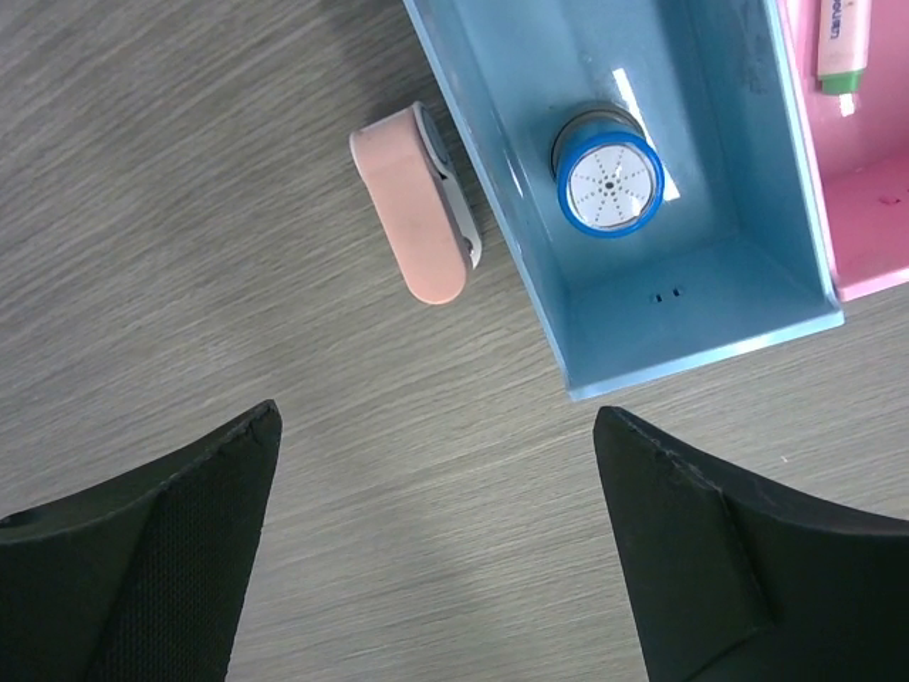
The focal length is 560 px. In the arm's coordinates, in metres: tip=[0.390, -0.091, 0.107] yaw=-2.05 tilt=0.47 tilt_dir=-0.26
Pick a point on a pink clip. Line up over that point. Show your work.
Pink clip: pixel (415, 213)
Going straight down, the gripper lands at: (470, 296)
Error right in the picture: about -0.016 m
Error up in the picture: about 0.041 m
Picture right, in the arm's axes = (cos(yaw), sin(yaw)) = (cos(-2.05), sin(-2.05)) = (-0.461, -0.887)
Picture up, in the arm's axes = (-sin(yaw), cos(yaw)) = (0.887, -0.461)
Move = error right * picture right + error up * picture up = -0.016 * (-0.461, -0.887) + 0.041 * (0.887, -0.461) = (0.044, -0.005) m
Goal = tip + move = (0.390, -0.091) + (0.044, -0.005) = (0.434, -0.096) m
Distance to move = sqrt(0.044^2 + (-0.005)^2) = 0.044 m
Already lined up (within 0.02 m)? 0.044 >= 0.02, so no
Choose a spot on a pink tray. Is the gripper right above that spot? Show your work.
Pink tray: pixel (867, 213)
Going straight down, the gripper lands at: (470, 296)
Error right in the picture: about 0.125 m
Error up in the picture: about 0.045 m
Picture right, in the arm's axes = (cos(yaw), sin(yaw)) = (cos(-2.05), sin(-2.05)) = (-0.461, -0.887)
Picture up, in the arm's axes = (-sin(yaw), cos(yaw)) = (0.887, -0.461)
Move = error right * picture right + error up * picture up = 0.125 * (-0.461, -0.887) + 0.045 * (0.887, -0.461) = (-0.018, -0.132) m
Goal = tip + move = (0.390, -0.091) + (-0.018, -0.132) = (0.372, -0.223) m
Distance to move = sqrt((-0.018)^2 + (-0.132)^2) = 0.133 m
Lined up (within 0.02 m)? 0.133 >= 0.02, so no
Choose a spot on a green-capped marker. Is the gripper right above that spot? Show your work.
Green-capped marker: pixel (841, 43)
Going straight down, the gripper lands at: (470, 296)
Error right in the picture: about 0.115 m
Error up in the picture: about 0.093 m
Picture right, in the arm's axes = (cos(yaw), sin(yaw)) = (cos(-2.05), sin(-2.05)) = (-0.461, -0.887)
Picture up, in the arm's axes = (-sin(yaw), cos(yaw)) = (0.887, -0.461)
Move = error right * picture right + error up * picture up = 0.115 * (-0.461, -0.887) + 0.093 * (0.887, -0.461) = (0.029, -0.145) m
Goal = tip + move = (0.390, -0.091) + (0.029, -0.145) = (0.419, -0.236) m
Distance to move = sqrt(0.029^2 + (-0.145)^2) = 0.148 m
Lined up (within 0.02 m)? 0.148 >= 0.02, so no
